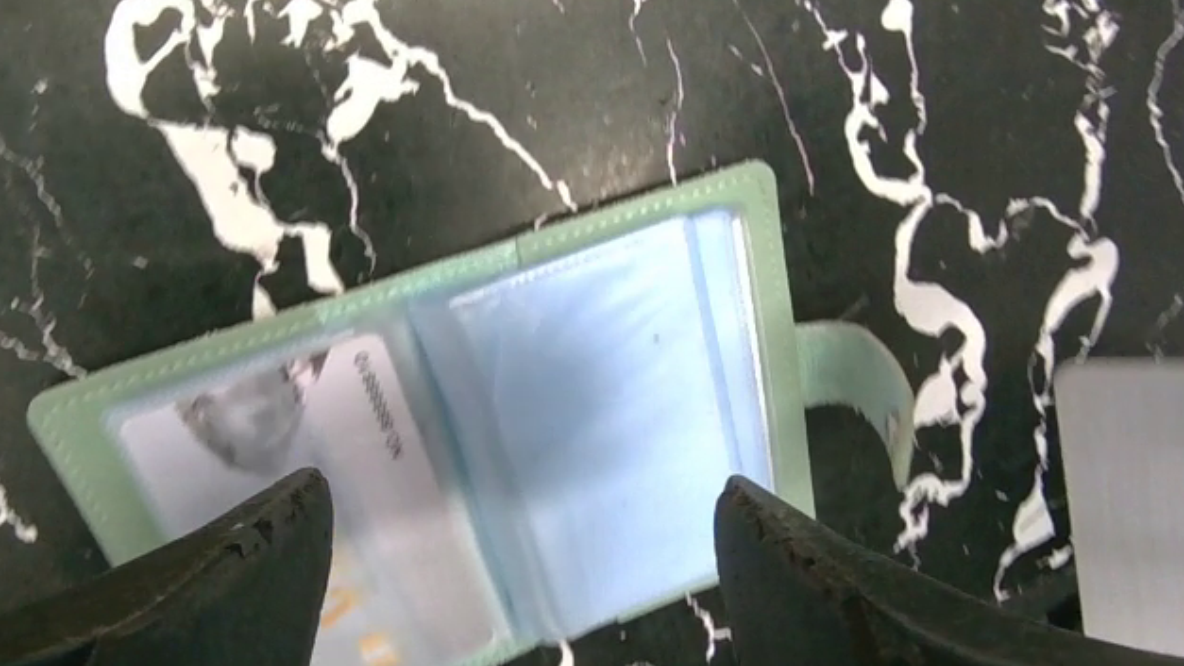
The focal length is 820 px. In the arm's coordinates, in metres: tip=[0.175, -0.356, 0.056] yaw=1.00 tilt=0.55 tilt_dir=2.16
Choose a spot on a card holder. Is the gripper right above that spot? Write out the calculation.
Card holder: at (527, 397)
Going straight down, the gripper lands at: (484, 419)
Error right in the picture ≈ 0.009 m
Error up in the picture ≈ 0.005 m
Picture right, in the arm's axes = (cos(yaw), sin(yaw)) = (cos(1.00), sin(1.00)) = (0.540, 0.841)
Picture up, in the arm's axes = (-sin(yaw), cos(yaw)) = (-0.841, 0.540)
Move = error right · picture right + error up · picture up = 0.009 · (0.540, 0.841) + 0.005 · (-0.841, 0.540) = (0.001, 0.010) m
New position = tip + move = (0.175, -0.356) + (0.001, 0.010) = (0.176, -0.346) m
Distance to move = √(0.001² + 0.010²) = 0.010 m
Lined up (within 0.02 m)? 0.010 < 0.02, so yes
